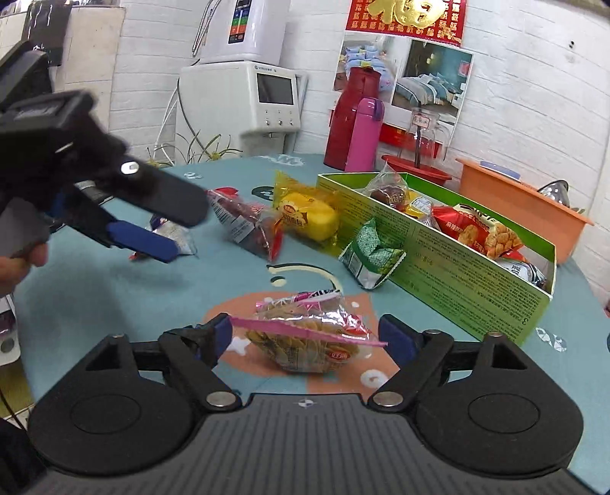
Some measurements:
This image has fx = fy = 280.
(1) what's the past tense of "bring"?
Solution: brought
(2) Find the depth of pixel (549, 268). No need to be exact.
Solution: ~24 cm
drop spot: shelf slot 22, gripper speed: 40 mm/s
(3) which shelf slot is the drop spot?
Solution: slot 22
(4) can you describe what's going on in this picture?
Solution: a black gripper is in front of a blue-green table with snack packets scattered on it and more in an open green box. behind them are bottles, an orange tub and a white appliance against a white brick wall. another black device is being held by a hand on the left.
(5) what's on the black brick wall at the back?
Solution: the wall is white; it has posters on it
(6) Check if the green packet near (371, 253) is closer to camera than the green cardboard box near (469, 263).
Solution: nope
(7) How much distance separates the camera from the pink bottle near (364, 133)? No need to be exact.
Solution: ~59 cm
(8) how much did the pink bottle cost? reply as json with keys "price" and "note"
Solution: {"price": null, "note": "can't tell the price from the photo"}
